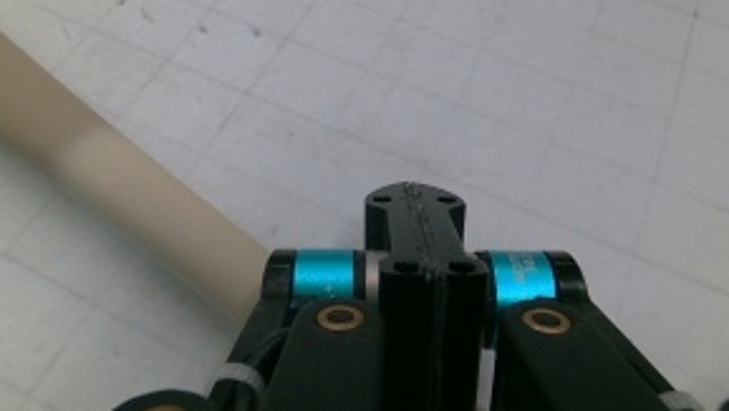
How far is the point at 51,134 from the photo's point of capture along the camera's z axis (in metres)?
0.119

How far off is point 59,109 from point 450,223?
0.088 meters

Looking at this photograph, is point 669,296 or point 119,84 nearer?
point 669,296

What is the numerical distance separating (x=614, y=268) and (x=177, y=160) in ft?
0.325

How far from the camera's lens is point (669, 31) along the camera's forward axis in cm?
14.9

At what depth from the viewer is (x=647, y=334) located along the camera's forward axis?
11.0 centimetres

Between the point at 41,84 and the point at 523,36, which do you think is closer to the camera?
the point at 41,84

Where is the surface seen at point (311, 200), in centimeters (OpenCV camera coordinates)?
(-1.2, -0.1, 12.1)

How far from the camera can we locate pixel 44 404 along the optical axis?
0.100m

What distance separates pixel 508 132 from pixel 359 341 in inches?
3.26

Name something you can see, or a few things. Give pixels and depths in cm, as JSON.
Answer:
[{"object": "handle", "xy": [11, 94], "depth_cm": 11.7}]

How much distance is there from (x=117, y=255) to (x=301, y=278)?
0.055 metres

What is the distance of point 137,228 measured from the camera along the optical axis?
0.102 metres

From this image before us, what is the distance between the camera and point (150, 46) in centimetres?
14.1

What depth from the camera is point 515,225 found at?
120 millimetres

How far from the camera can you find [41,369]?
0.337 feet

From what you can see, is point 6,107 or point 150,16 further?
point 150,16

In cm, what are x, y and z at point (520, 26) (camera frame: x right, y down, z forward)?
(4.2, -4.8, 14.8)
